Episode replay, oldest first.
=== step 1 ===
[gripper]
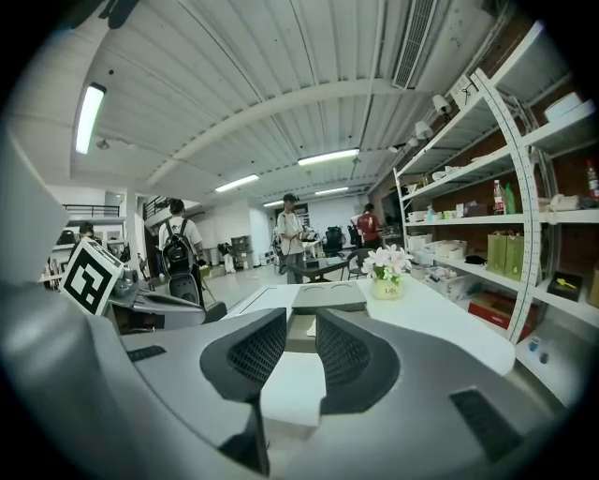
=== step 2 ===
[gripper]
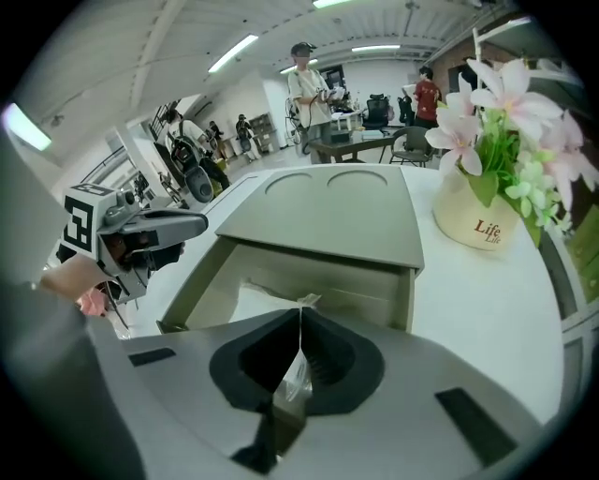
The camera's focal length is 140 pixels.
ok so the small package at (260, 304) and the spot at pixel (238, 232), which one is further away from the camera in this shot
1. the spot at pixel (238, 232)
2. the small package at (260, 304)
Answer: 1
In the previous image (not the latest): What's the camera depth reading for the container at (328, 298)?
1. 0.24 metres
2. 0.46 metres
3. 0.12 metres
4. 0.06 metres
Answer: 2
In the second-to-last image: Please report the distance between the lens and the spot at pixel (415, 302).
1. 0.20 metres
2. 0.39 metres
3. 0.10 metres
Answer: 2
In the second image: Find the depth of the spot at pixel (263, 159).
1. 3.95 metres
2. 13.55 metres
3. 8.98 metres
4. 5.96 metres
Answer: 1
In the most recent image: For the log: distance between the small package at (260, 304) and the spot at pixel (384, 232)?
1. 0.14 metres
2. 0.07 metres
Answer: 1
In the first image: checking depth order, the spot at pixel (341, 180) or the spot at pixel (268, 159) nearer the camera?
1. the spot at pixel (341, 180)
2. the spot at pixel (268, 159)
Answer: 2
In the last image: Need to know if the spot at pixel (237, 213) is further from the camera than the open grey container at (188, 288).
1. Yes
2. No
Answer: 1
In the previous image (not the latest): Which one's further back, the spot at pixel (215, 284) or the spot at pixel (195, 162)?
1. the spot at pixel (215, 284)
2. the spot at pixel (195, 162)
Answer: 1
